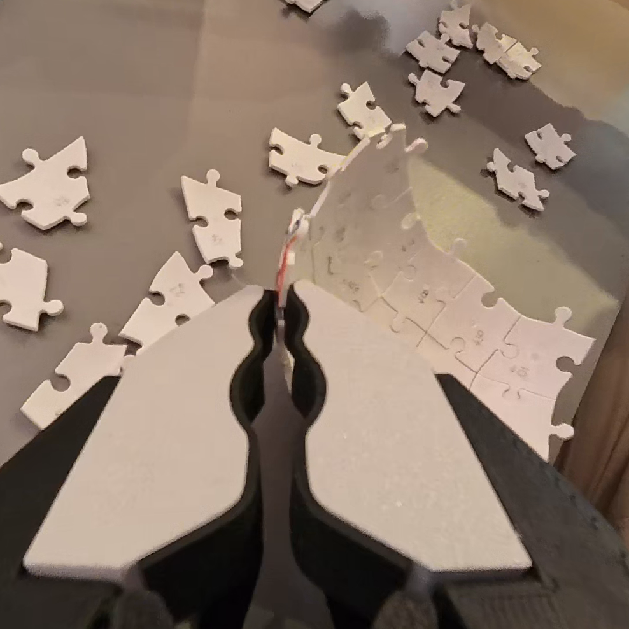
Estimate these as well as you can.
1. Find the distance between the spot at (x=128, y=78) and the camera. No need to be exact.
I'd say 9 in.
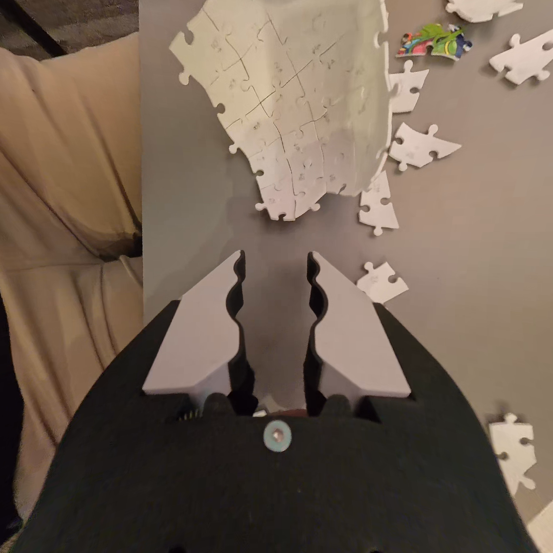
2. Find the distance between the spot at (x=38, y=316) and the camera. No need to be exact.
I'd say 8 in.
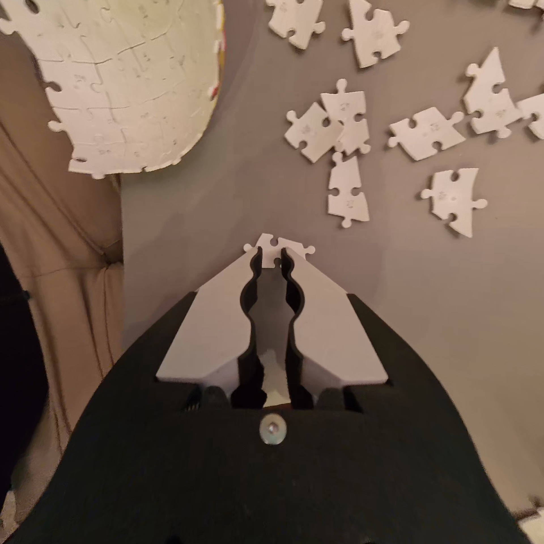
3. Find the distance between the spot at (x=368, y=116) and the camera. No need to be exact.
I'd say 6 in.
